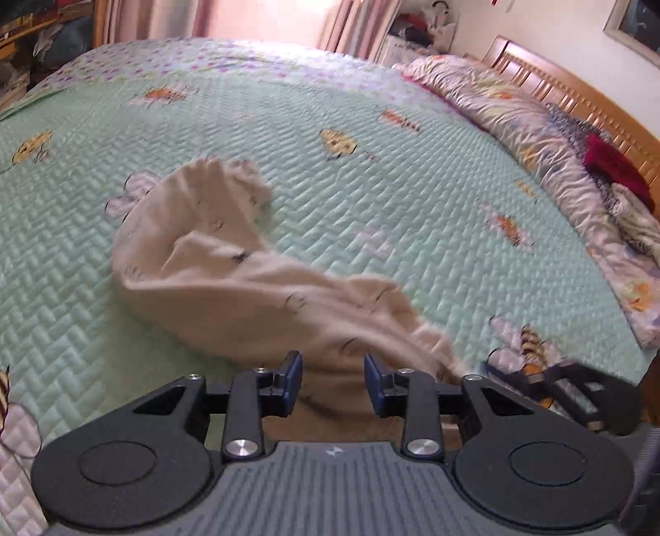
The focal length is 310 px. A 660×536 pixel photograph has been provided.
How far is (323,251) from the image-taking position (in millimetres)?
334

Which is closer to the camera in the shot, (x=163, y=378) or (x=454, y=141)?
(x=163, y=378)

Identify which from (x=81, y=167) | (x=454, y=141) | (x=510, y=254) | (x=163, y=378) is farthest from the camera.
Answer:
(x=454, y=141)

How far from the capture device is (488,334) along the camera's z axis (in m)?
0.326

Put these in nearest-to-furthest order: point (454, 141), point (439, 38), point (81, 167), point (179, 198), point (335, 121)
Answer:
point (179, 198)
point (81, 167)
point (335, 121)
point (454, 141)
point (439, 38)

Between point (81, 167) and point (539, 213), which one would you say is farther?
point (539, 213)

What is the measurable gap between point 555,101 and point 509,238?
132.2 cm

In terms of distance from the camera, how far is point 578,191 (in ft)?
2.209

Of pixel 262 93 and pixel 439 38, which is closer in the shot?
pixel 262 93

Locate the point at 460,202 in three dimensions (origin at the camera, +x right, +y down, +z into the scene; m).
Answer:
(0.234, -0.153, 0.520)

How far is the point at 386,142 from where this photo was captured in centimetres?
58.6

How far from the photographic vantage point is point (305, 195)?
38.9 centimetres

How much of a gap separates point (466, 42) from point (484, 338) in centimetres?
245.1

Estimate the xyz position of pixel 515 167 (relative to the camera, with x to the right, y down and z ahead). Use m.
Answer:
(0.599, -0.391, 0.839)

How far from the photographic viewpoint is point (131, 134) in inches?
15.09

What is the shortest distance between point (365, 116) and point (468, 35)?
1.976 m

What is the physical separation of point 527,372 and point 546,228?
47.2 centimetres

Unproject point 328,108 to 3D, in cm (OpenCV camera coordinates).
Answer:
(-1.1, -41.2, 63.5)

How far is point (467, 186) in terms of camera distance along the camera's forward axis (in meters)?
0.579

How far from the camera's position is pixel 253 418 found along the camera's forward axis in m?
0.074

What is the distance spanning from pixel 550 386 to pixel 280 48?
4.905 feet

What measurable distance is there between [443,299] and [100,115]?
0.683 m

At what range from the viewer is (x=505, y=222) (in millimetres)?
536
